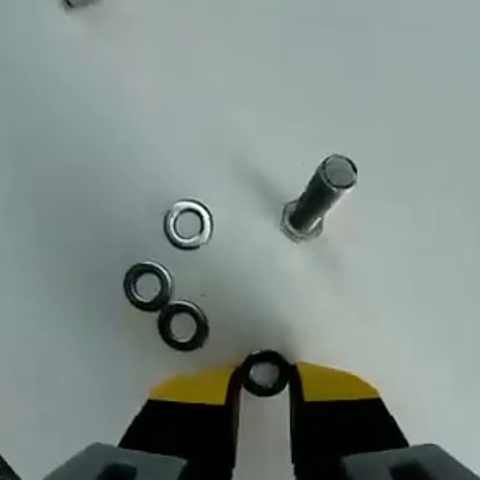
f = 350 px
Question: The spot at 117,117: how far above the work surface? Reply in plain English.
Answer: Its height is 0.0 centimeters.

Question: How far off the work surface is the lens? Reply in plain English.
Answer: It's 13.2 centimeters up.

